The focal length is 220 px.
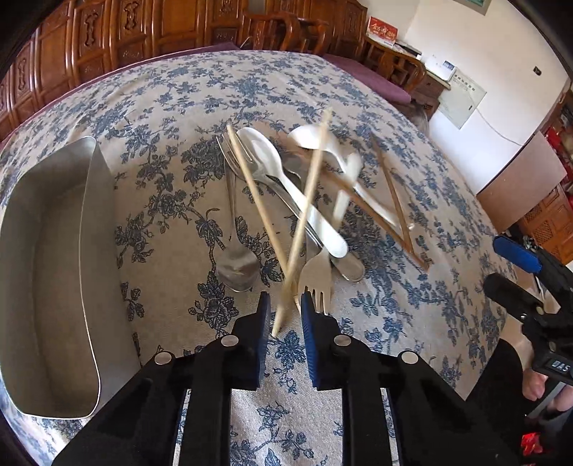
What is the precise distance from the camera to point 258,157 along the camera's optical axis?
196 mm

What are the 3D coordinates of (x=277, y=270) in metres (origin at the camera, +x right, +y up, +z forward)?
(-0.006, -0.019, 0.157)

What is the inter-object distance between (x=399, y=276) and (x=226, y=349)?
0.538 feet

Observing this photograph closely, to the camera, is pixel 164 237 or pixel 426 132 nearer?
pixel 164 237

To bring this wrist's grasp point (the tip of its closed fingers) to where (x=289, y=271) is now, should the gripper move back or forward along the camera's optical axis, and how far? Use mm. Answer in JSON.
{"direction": "forward", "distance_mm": 27}

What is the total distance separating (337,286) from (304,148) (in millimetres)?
146

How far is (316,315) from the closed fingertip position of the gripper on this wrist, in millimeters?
38

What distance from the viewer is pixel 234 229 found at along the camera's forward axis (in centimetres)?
16.5

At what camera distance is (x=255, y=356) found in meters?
0.069

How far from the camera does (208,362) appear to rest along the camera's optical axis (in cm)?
6.3

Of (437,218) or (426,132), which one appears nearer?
(437,218)

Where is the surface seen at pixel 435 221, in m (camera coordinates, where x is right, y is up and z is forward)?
(0.187, 0.028, 0.228)

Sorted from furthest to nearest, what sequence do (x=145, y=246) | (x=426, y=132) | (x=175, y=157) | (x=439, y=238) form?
(x=426, y=132) > (x=439, y=238) > (x=175, y=157) > (x=145, y=246)

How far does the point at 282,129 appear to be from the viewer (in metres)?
0.241

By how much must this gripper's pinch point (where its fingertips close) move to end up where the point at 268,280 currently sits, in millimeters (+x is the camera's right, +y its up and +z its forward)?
(-12, 9, 22)

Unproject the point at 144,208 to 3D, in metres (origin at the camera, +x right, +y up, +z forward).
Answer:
(-0.119, 0.030, 0.157)

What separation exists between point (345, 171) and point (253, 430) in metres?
0.240

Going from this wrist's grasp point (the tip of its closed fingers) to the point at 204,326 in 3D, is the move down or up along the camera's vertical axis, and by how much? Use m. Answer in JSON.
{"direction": "down", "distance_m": 0.018}

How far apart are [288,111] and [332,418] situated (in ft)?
1.115

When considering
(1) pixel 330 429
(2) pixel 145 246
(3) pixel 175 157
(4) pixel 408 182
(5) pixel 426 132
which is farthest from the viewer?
(5) pixel 426 132

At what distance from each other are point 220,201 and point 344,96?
1.120 feet

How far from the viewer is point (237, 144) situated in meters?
0.195

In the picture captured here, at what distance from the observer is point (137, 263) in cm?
13.6

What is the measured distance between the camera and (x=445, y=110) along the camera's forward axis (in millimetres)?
1120

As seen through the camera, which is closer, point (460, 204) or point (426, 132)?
point (460, 204)

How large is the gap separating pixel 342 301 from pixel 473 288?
19.4 centimetres

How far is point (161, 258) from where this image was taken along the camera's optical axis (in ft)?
0.466
